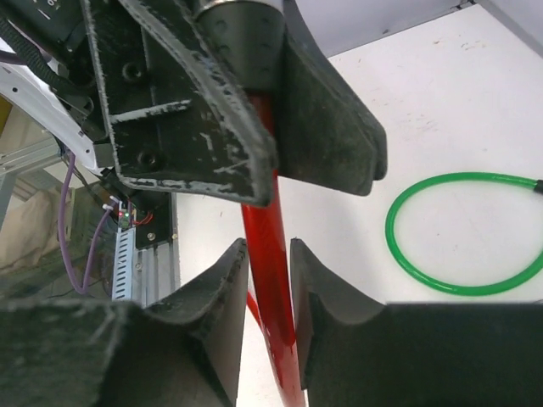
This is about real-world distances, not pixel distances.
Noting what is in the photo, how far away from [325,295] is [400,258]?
40.8cm

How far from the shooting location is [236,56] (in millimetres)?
90

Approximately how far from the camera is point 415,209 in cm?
49.1

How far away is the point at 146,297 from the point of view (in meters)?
0.539

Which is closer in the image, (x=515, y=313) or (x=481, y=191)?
(x=515, y=313)

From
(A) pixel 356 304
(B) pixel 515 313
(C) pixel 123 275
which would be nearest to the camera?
(B) pixel 515 313

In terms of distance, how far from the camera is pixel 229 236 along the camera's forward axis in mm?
553

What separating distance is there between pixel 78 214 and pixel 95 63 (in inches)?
38.62

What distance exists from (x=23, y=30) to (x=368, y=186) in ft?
0.673

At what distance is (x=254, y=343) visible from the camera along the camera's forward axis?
454 millimetres

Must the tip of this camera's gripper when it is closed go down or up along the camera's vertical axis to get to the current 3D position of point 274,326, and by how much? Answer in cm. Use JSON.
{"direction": "down", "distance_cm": 2.6}

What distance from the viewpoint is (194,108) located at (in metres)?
0.085

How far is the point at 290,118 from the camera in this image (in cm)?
10.0

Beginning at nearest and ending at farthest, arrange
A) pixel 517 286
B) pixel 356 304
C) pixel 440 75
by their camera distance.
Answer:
pixel 356 304, pixel 517 286, pixel 440 75

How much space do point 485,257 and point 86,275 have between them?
61.0cm

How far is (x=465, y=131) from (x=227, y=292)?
0.574m

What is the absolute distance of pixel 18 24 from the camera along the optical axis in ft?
0.569

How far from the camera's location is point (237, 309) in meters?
0.089

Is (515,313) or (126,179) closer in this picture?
(515,313)

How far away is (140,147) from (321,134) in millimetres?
67

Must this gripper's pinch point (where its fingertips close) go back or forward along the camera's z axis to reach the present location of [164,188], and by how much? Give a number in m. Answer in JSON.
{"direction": "back", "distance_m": 0.050}

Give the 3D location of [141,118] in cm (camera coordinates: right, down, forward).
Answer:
(-4.4, -2.9, 10.9)

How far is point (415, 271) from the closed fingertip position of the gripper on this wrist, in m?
0.356

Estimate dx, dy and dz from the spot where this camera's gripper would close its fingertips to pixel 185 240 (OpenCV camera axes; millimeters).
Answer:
(-150, 42, 422)

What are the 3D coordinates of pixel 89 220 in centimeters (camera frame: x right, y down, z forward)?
(-52.1, 4.1, 93.2)

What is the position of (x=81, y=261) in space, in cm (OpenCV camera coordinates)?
(-50.2, 14.6, 85.7)

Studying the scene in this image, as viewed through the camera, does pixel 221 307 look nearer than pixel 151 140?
Yes
